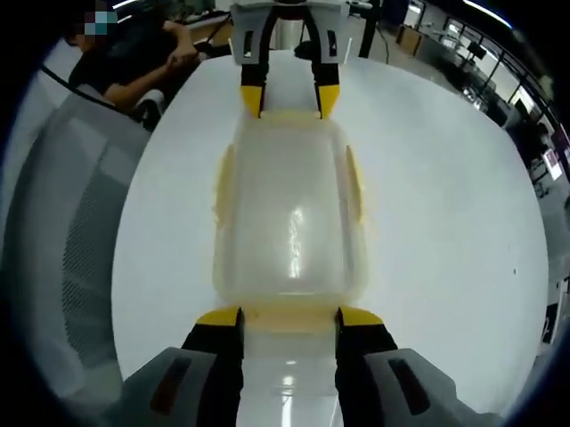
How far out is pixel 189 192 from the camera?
16.7cm

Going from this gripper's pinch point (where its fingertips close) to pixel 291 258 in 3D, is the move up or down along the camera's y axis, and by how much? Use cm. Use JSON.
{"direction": "up", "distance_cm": 2.8}

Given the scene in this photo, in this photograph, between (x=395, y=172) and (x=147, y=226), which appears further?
(x=395, y=172)

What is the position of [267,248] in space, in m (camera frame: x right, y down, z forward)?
(-0.014, 0.021, 0.130)

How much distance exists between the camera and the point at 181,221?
6.15 inches

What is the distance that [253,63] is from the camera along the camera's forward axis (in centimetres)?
12.6

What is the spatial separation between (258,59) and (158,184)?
0.538ft

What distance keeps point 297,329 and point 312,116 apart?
0.196 metres

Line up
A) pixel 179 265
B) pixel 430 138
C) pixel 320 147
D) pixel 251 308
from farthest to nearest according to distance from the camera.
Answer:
1. pixel 430 138
2. pixel 320 147
3. pixel 179 265
4. pixel 251 308

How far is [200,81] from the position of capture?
0.248 m

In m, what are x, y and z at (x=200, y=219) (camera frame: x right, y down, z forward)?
(-0.079, 0.001, 0.157)

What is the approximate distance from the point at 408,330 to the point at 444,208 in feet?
0.471

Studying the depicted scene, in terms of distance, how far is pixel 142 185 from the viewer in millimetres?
171

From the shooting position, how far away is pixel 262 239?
132mm

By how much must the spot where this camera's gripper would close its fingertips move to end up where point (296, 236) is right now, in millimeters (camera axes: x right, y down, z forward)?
(-6, -43, 6)

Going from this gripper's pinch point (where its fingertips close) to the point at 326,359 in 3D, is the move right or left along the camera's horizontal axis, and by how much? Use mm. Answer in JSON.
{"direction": "right", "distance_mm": 20}

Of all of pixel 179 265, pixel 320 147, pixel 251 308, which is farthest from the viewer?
pixel 320 147

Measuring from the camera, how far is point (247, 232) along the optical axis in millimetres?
134

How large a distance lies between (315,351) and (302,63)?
421mm

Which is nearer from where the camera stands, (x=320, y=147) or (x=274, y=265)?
(x=274, y=265)

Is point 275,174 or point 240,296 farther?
point 275,174

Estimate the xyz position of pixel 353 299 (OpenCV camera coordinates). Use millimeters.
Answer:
(47, 59, 122)

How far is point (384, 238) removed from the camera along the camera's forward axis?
15.3 centimetres

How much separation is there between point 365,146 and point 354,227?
107mm

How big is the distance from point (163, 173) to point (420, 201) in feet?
0.941

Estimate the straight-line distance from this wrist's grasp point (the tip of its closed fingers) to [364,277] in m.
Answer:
0.052

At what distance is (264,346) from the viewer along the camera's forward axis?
4.75 inches
